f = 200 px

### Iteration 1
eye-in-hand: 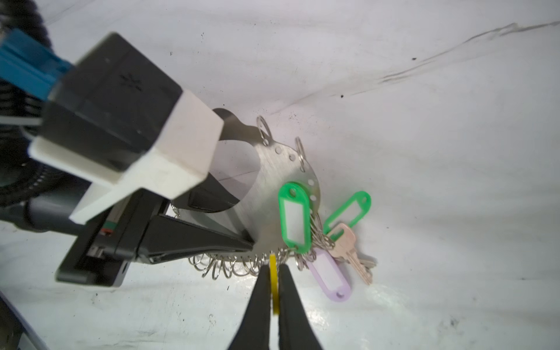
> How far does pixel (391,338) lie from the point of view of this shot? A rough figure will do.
about 15 cm
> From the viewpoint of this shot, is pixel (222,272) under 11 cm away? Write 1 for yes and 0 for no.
0
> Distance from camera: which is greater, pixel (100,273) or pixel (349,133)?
pixel (349,133)

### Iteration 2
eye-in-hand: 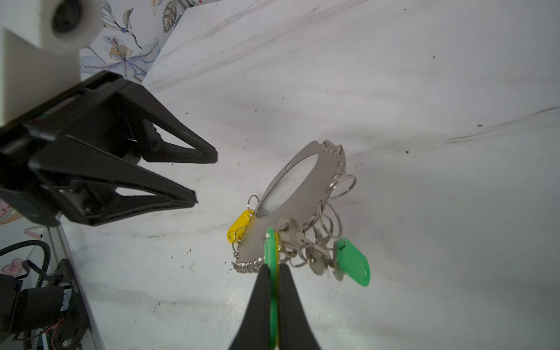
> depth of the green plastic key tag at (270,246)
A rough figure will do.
about 10 cm
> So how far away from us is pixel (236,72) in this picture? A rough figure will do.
about 39 cm
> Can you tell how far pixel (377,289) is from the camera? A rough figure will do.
about 18 cm
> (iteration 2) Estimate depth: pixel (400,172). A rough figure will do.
about 20 cm

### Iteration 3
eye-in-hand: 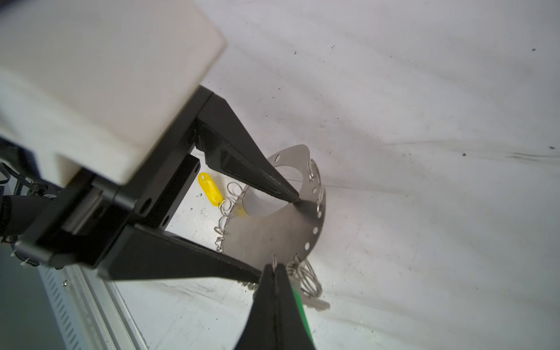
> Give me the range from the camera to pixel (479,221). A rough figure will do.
about 18 cm
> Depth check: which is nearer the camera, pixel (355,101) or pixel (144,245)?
pixel (144,245)
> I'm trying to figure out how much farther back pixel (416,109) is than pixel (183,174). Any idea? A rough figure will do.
about 8 cm

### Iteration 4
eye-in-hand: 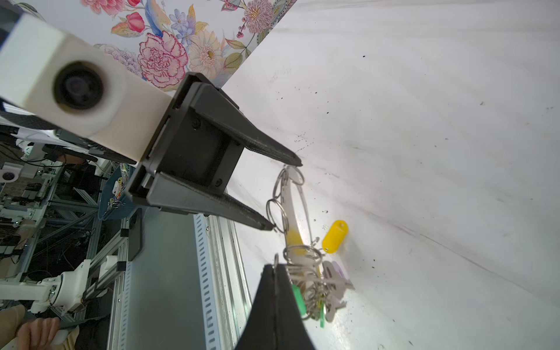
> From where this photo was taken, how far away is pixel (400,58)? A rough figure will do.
about 31 cm
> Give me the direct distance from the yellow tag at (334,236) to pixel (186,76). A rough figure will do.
about 26 cm
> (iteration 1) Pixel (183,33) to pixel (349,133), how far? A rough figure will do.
about 24 cm
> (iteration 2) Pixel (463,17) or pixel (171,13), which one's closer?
pixel (463,17)
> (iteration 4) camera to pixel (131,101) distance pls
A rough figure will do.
about 12 cm
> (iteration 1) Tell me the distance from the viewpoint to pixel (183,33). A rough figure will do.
about 25 cm
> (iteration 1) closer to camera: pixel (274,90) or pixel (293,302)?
pixel (293,302)
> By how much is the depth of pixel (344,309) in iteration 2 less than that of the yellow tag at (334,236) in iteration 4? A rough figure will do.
9 cm
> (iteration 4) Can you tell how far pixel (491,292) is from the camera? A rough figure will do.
about 19 cm
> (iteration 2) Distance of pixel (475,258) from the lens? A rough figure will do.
about 16 cm
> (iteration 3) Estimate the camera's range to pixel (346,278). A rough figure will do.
about 21 cm
